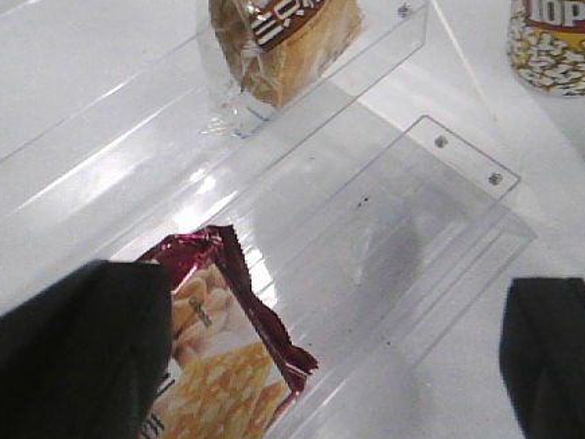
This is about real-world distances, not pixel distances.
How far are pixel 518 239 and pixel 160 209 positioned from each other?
23.5 cm

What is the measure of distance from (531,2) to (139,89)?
0.295 meters

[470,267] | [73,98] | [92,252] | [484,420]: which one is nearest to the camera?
[484,420]

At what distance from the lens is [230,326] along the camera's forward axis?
0.302 meters

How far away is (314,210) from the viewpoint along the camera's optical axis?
43.8cm

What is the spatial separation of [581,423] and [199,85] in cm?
46.4

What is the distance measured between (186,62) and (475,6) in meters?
0.241

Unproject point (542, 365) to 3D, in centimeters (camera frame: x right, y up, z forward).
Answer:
(3.3, -1.9, 8.8)

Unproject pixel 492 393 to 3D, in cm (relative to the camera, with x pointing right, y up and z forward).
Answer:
(11.0, -9.5, 36.3)

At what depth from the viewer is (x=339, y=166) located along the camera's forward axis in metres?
0.455

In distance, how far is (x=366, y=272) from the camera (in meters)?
0.410

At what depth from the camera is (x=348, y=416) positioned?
0.367 metres

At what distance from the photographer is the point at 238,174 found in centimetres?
46.1

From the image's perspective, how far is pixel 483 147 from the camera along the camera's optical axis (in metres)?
0.448

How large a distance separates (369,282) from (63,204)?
0.214 meters

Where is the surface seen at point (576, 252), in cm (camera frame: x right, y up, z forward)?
(17.5, -2.1, 39.9)

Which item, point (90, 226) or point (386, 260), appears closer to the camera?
point (386, 260)

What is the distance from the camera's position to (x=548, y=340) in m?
0.088

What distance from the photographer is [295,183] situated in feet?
1.483

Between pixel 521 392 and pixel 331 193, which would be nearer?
pixel 521 392

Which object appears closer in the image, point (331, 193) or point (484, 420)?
point (484, 420)

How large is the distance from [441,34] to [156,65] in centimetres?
22.9

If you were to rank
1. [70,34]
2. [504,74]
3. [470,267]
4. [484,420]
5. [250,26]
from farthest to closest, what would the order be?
[70,34], [504,74], [470,267], [484,420], [250,26]
